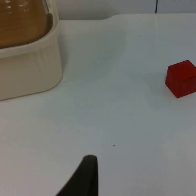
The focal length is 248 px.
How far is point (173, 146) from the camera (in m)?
0.449
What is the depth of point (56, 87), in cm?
56.0
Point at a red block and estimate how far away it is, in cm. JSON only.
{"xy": [183, 79], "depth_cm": 49.1}
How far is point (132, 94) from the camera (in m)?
0.538
